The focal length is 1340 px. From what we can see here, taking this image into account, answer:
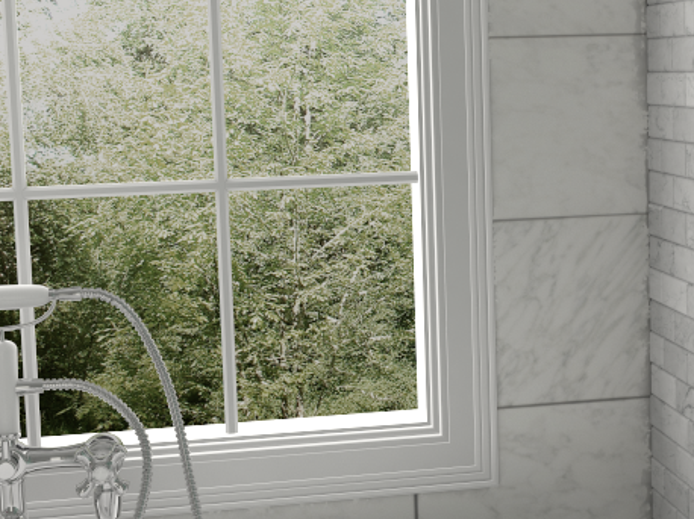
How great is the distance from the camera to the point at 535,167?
2.68 metres

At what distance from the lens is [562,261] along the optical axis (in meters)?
2.72

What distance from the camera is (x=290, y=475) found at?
8.88ft

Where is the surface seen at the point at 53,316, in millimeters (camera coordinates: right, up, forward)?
(-1643, -320, 7695)

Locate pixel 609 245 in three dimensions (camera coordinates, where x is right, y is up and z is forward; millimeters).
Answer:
(539, 28, 2726)

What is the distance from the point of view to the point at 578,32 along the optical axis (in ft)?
8.72

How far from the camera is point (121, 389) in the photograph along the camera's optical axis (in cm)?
780

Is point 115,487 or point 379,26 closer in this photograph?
point 115,487

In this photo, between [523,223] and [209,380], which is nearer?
[523,223]

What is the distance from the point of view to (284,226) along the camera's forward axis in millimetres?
7778

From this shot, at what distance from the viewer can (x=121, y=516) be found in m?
2.67

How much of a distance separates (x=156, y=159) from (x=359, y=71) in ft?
4.12

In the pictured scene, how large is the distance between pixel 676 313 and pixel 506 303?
0.34 meters

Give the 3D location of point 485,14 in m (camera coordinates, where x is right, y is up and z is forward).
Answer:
(0.27, 0.48, 2.62)

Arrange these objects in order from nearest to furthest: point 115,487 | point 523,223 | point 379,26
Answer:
1. point 115,487
2. point 523,223
3. point 379,26

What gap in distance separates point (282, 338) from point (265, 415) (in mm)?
464

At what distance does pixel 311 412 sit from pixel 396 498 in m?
5.23

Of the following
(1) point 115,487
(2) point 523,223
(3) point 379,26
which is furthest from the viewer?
(3) point 379,26

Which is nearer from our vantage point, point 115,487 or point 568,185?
point 115,487

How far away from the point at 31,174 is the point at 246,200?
3.92ft

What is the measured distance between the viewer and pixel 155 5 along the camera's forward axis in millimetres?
7523

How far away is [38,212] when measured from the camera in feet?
24.9

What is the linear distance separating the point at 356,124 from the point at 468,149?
16.8 feet
